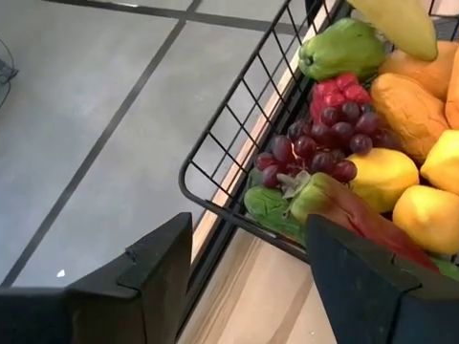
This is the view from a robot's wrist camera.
- If every pixel's x were replaced by width minus x, which side would the green avocado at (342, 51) land on, left or right?
- Left
- Once the picture is rotated 180 degrees, which would have the larger top-origin y pixel value, the green fruit at (266, 204) or the green avocado?
- The green avocado
- If this photo were mirrored horizontally, on which side of the gripper would the green avocado appear, left or right?
- Left
- Is `depth(the green avocado) - depth(the pepper at (321, 196))` positive or negative?
- Positive
- Lowering the maximum range of a depth filter until one of the pepper at (321, 196) or the green avocado is dropped, which goes first?
- The green avocado
